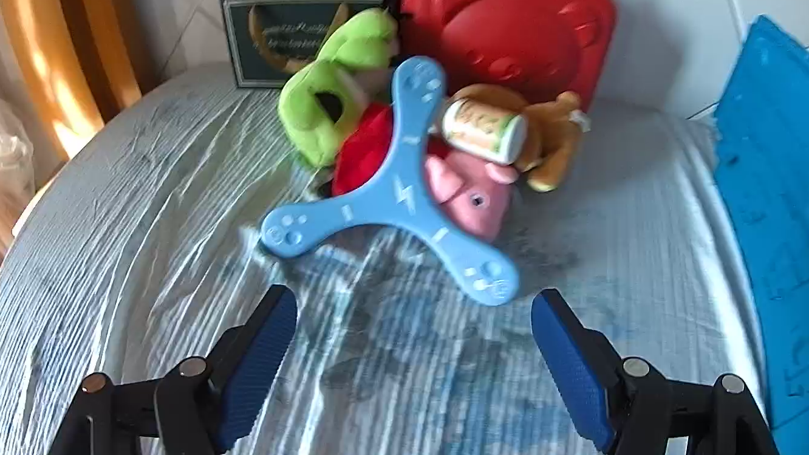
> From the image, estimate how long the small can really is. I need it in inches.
3.2
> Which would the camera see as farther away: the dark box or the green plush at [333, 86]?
dark box
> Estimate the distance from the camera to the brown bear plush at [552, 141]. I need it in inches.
14.7
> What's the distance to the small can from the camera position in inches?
13.5
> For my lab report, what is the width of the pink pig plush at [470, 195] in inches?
3.2
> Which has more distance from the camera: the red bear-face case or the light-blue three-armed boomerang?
red bear-face case
